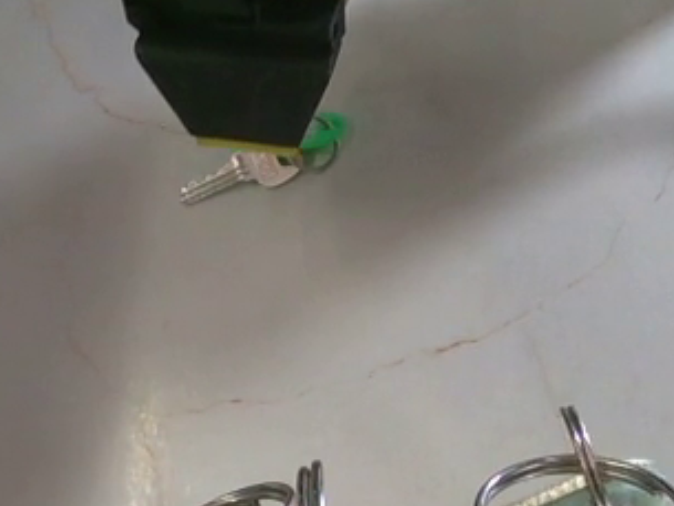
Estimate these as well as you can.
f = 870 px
Looking at this photo, is point (376, 16) or point (191, 504) farther from where the picture was taken? point (376, 16)
Looking at this photo, is point (403, 89) or point (259, 111) farther from where the picture was taken? point (403, 89)
Looking at this photo, is point (275, 352) or point (40, 155) farther from where the picture was taken? point (40, 155)
What depth would a depth sensor at the camera report for point (633, 312)? I need it in cm. A rough figure will do. Leave out the unit. 27
Point (275, 352) from point (191, 504), distance? I need it in cm. A rough figure will do. Leave out the unit. 6
Can you measure point (259, 111) to point (403, 89)? I need it in cm. A rough figure will do. Leave out the unit. 10
